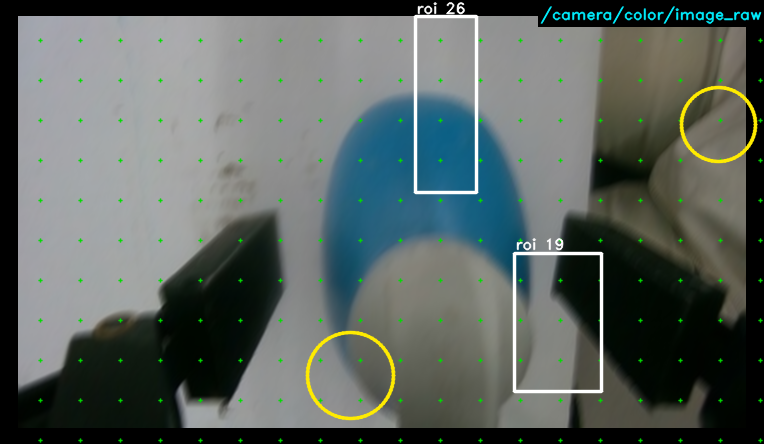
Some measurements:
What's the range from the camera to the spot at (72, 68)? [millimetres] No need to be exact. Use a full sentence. The depth of the spot at (72, 68) is 241 mm.
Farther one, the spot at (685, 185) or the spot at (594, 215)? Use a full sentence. Checking the spot at (685, 185) against the spot at (594, 215), the farther from the camera turns out to be the spot at (594, 215).
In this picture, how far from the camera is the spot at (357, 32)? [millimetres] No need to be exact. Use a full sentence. The range from the camera to the spot at (357, 32) is 231 mm.
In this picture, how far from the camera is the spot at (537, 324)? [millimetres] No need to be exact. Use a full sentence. Relative to the camera, the spot at (537, 324) sits at a depth of 258 mm.
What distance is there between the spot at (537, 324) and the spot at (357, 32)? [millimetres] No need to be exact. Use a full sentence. The real-world distance between the spot at (537, 324) and the spot at (357, 32) is approximately 228 mm.
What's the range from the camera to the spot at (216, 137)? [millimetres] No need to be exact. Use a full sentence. The scene depth at the spot at (216, 137) is 245 mm.
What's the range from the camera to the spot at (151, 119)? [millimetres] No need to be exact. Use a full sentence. The spot at (151, 119) appears at a camera distance of 245 mm.
